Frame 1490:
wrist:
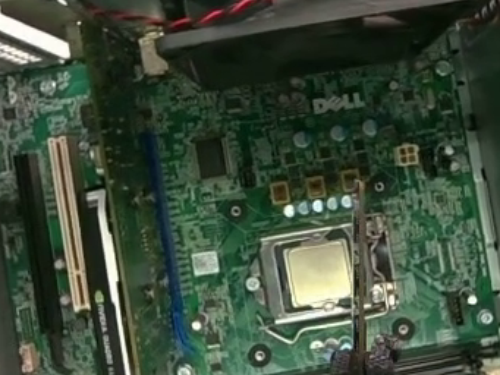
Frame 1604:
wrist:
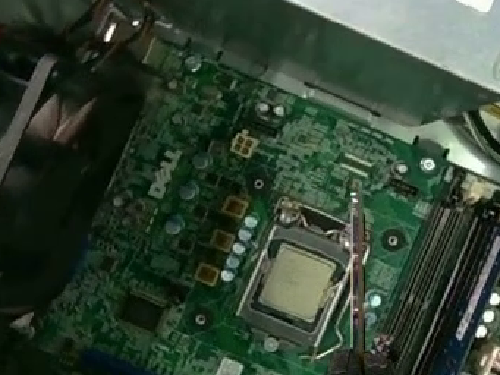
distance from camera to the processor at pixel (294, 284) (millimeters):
295
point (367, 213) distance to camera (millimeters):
296
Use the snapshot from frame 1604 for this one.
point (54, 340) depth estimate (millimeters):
312
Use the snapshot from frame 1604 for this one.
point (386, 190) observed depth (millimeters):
295
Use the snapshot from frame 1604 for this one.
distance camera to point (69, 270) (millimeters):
255
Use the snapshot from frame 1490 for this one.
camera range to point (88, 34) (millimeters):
238
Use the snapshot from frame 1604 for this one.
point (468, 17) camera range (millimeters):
151
